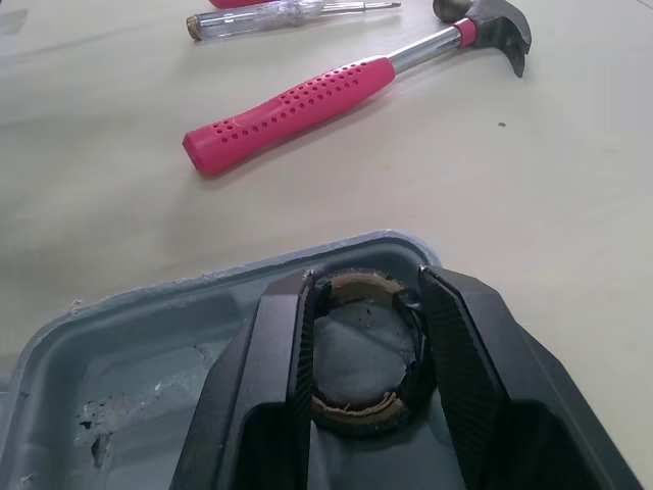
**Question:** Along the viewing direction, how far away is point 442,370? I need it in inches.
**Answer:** 3.2 in from the camera.

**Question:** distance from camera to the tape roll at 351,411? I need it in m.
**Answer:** Its depth is about 0.101 m.

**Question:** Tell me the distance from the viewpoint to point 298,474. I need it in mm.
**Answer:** Point 298,474 sits about 67 mm away.

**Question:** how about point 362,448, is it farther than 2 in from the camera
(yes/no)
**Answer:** Yes

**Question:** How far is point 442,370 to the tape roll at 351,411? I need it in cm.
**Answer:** Roughly 3.2 cm.

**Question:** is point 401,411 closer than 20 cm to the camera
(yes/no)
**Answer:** Yes

